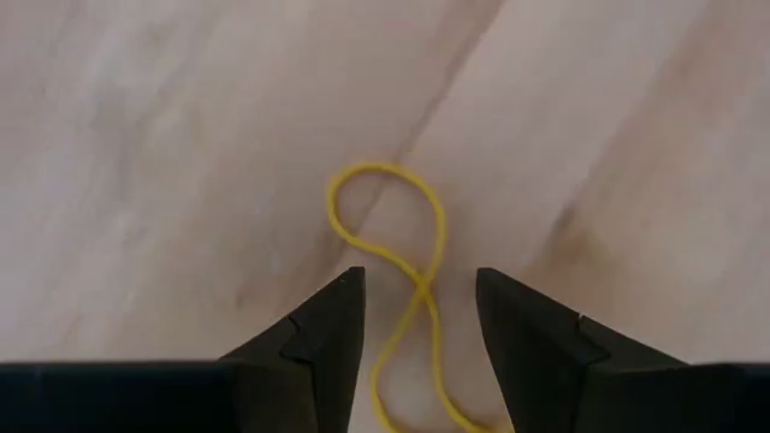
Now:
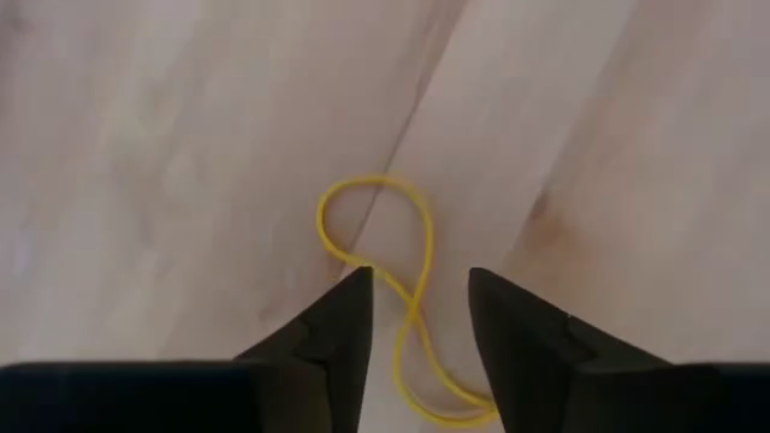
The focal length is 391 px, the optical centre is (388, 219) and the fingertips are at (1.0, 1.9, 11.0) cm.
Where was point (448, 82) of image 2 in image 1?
[481, 70]
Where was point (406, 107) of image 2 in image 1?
[432, 90]
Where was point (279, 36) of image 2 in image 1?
out of view
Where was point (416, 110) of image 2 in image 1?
[443, 96]
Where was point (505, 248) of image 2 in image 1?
[525, 257]
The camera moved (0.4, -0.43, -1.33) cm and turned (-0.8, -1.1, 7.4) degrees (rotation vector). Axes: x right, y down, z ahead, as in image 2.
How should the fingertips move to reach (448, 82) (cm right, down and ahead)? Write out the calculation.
In image 1: (481, 70)
Lens distortion: small
With the camera's turn undone = (481, 70) rotated by (0.8, 1.1, -7.4) degrees = (469, 52)
Shift in y = 52 - 82 = -30 px
Pixels from centre = 52 - 219 = -167 px
Depth = (focal length × move down - pixels from centre × move ahead) / shift = (391 × (-0.43) - (-167) × (-1.33)) / (-30) = (-168.13 - 222.11) / (-30) = -390.24 / (-30) = 13.0 cm
Right of the camera = (x - centre x) × depth / focal length = (448 - 388) × 13.0 / 391 = 2.0 cm
Down from the camera = (y - centre y) × depth / focal length = (82 - 219) × 13.0 / 391 = -4.6 cm
From the fingertips = (right, down, depth) - fingertips = (2.0, -4.6, 13.0) - (1.0, 1.9, 11.0) = (1.0, -6.5, 2.0) cm
Between the fingers? no
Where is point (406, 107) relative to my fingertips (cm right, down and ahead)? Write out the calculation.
In image 1: (432, 90)
Lens distortion: small
With the camera's turn undone = (432, 90) rotated by (0.8, 1.1, -7.4) degrees = (422, 79)
Shift in y = 79 - 107 = -28 px
Pixels from centre = 79 - 219 = -140 px
Depth = (focal length × move down - pixels from centre × move ahead) / shift = (391 × (-0.43) - (-140) × (-1.33)) / (-28) = (-168.13 - 186.2) / (-28) = -354.33 / (-28) = 12.7 cm
Right of the camera = (x - centre x) × depth / focal length = (406 - 388) × 12.7 / 391 = 0.6 cm
Down from the camera = (y - centre y) × depth / focal length = (107 - 219) × 12.7 / 391 = -3.6 cm
From the fingertips = (right, down, depth) - fingertips = (0.6, -3.6, 12.7) - (1.0, 1.9, 11.0) = (-0.4, -5.5, 1.7) cm
Between the fingers? no
